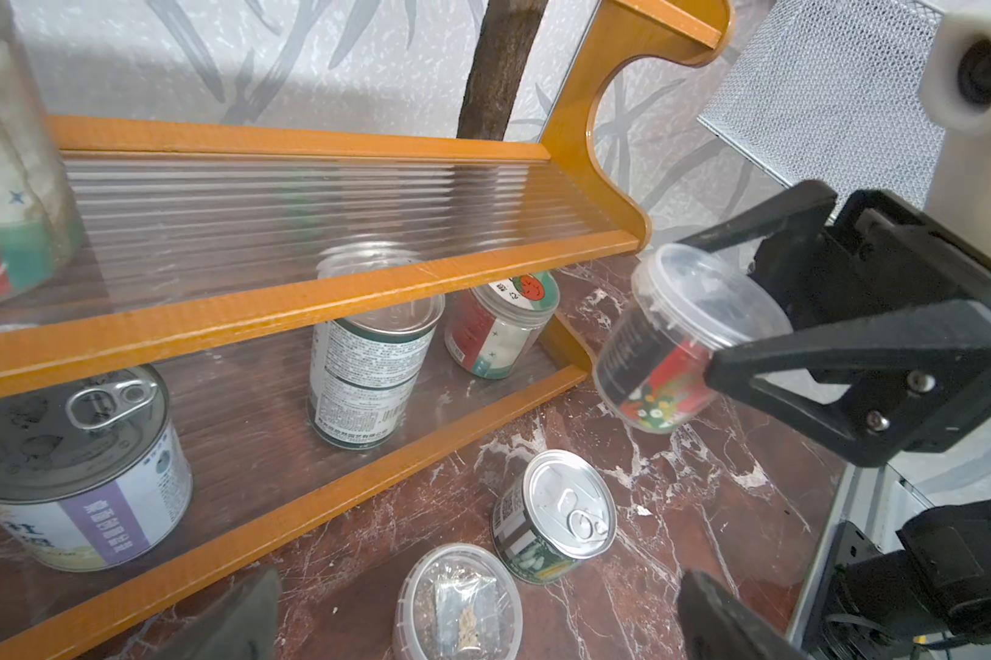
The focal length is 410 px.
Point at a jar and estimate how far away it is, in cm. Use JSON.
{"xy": [500, 328], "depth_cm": 35.0}
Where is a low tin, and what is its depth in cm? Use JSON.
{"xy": [69, 468], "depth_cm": 16.8}
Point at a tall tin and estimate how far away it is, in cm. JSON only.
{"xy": [370, 373], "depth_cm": 24.5}
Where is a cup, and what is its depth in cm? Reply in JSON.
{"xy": [671, 354], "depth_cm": 17.1}
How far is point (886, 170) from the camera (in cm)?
51.9
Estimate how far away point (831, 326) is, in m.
0.148
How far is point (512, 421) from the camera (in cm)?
40.1
